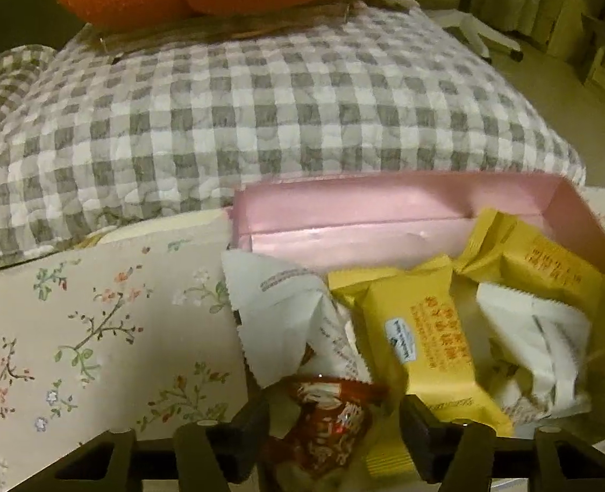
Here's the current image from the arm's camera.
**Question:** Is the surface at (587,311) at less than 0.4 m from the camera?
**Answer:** Yes

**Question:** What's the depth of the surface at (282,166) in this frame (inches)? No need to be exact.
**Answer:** About 11 in

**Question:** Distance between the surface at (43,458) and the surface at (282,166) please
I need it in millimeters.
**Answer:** About 245 mm

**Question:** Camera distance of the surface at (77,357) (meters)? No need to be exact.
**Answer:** About 0.21 m

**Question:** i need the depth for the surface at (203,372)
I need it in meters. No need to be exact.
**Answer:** About 0.21 m

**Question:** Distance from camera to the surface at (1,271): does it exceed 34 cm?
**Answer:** No

